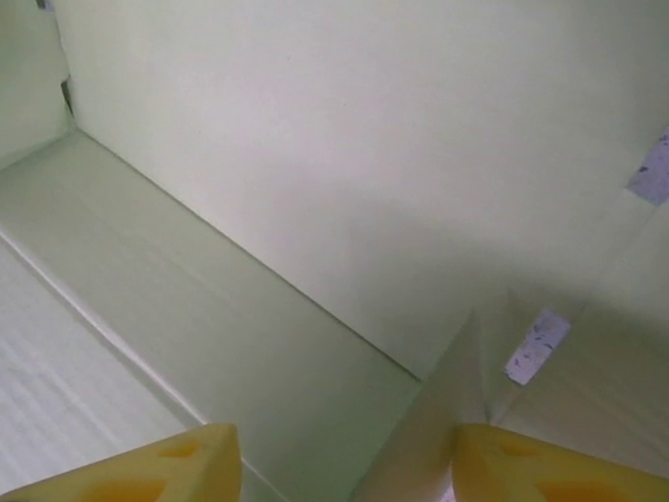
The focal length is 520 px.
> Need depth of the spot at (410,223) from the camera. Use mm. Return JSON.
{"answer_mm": 103}
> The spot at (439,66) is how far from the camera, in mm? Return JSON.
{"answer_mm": 83}
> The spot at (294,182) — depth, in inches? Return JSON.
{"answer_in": 4.6}
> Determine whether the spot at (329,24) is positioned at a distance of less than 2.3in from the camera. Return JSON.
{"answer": false}
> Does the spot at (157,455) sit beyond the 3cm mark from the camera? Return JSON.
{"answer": true}
